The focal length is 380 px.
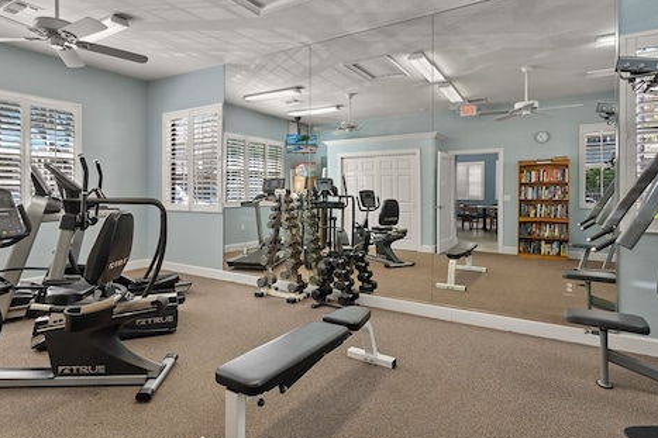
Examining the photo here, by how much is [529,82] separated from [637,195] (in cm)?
171

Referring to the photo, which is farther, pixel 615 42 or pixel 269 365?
pixel 615 42

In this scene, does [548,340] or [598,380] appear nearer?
[598,380]

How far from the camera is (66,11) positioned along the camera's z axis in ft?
12.3

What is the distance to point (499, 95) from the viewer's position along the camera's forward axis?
3.93m

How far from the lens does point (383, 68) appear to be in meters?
4.61

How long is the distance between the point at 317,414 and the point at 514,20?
389 cm

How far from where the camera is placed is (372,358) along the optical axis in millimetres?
2927

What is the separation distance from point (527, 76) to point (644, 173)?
1707 millimetres

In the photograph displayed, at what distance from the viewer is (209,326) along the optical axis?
12.2ft

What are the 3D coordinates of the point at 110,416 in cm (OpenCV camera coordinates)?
(-127, 114, 220)

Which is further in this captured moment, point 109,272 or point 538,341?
point 538,341

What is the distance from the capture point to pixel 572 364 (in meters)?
3.03

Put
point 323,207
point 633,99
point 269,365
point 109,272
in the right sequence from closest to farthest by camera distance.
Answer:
point 269,365 < point 109,272 < point 633,99 < point 323,207

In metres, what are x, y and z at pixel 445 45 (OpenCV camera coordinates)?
(1.23, -1.85, 4.05)

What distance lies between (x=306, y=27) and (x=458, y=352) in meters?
3.67

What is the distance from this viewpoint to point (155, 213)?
639cm

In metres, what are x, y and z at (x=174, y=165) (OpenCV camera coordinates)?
(-2.55, -0.89, 6.11)

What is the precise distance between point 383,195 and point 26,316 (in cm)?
407

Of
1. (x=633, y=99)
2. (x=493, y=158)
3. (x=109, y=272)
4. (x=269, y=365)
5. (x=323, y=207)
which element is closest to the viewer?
(x=269, y=365)

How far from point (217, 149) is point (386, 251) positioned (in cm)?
295

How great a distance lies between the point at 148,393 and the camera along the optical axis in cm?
237

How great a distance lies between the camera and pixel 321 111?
4.93m
